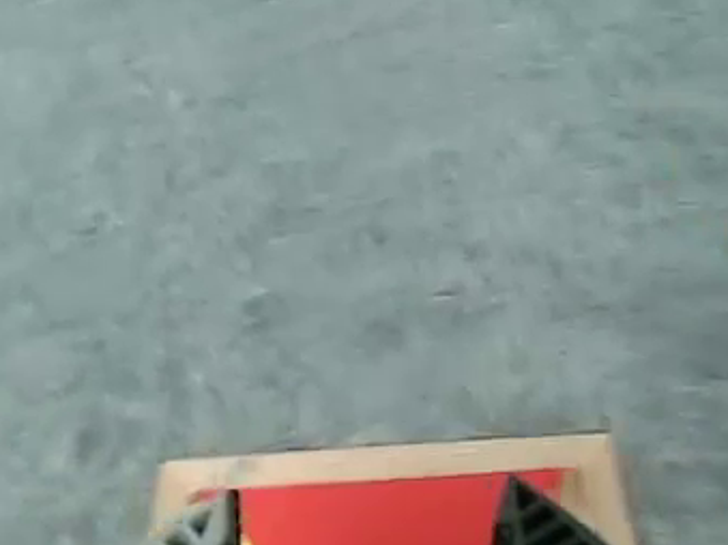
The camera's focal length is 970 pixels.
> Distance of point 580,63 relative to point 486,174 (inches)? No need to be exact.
2 in.
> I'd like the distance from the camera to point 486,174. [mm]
290 mm.
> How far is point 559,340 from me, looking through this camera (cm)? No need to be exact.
26 cm.
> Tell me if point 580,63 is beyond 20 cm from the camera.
Yes.
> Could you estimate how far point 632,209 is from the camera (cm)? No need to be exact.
28 cm.
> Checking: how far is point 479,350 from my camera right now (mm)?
256 mm.
